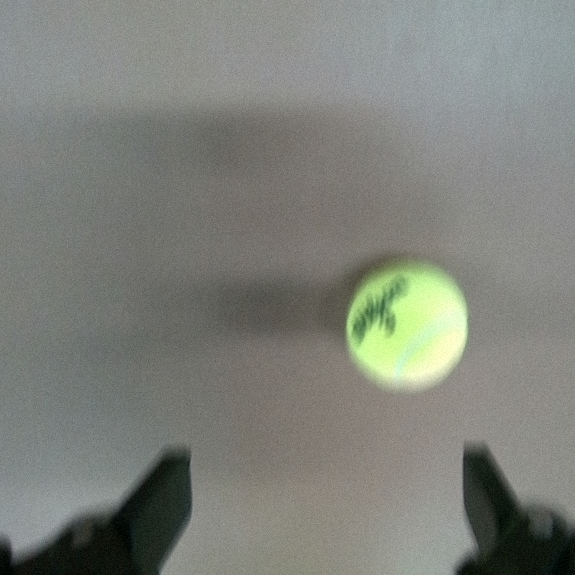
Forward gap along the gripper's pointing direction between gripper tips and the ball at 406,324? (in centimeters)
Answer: 7.3
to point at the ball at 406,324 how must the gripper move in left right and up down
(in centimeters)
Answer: 3.6 right / 3.4 up
